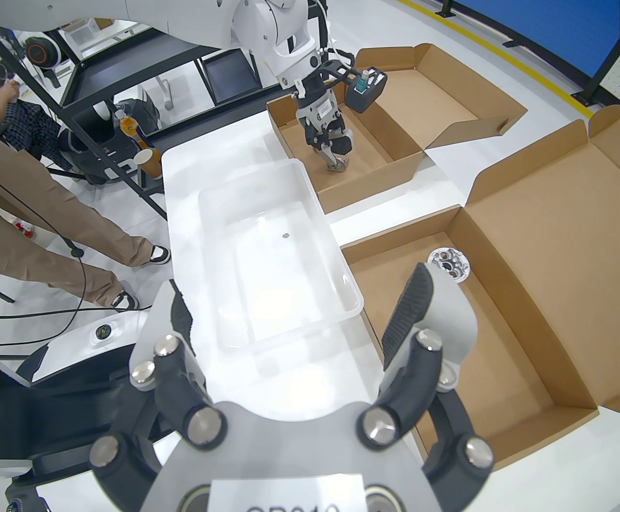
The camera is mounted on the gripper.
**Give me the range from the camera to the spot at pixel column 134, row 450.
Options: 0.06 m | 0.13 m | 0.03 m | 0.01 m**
0.06 m

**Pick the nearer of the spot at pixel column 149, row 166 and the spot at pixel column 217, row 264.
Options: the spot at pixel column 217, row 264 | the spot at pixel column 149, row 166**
the spot at pixel column 217, row 264

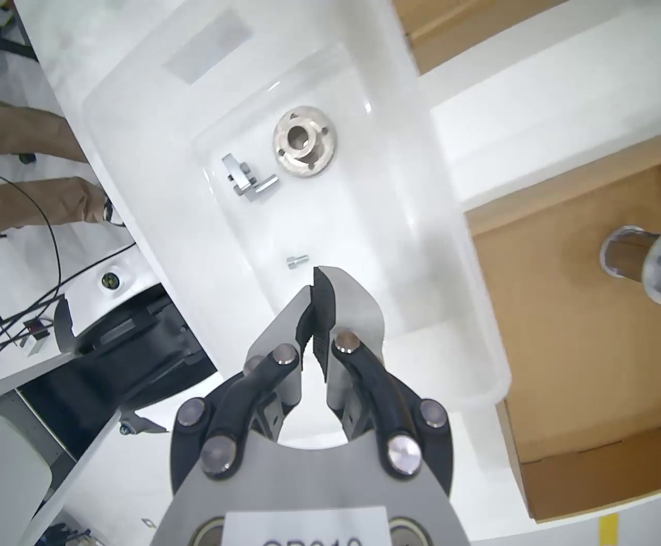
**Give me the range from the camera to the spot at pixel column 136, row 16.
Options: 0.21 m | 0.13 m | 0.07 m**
0.21 m

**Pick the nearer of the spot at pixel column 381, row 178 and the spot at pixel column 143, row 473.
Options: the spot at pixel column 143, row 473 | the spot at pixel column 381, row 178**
the spot at pixel column 381, row 178

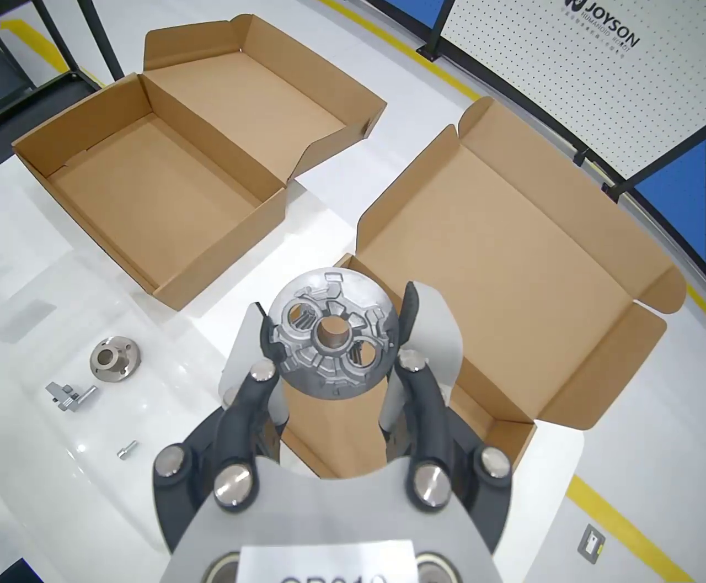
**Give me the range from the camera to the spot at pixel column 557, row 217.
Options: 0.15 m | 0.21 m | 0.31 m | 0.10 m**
0.31 m

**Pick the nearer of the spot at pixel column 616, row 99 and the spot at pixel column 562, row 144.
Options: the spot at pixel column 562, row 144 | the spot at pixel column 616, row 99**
the spot at pixel column 616, row 99

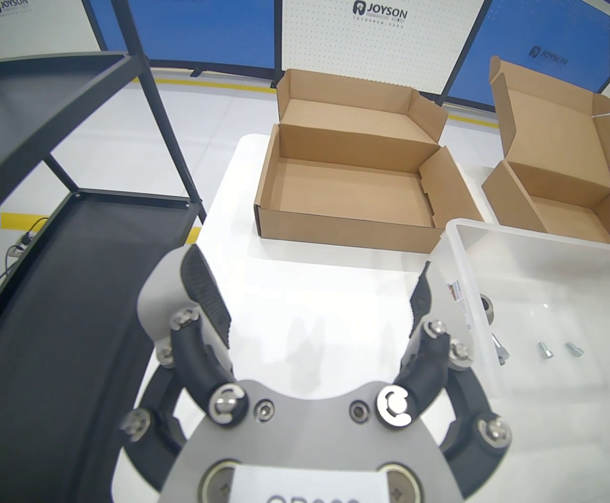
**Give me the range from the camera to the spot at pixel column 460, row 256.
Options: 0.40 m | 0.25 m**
0.25 m

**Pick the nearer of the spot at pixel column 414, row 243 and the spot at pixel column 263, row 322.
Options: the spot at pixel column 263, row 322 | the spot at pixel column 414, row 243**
the spot at pixel column 263, row 322

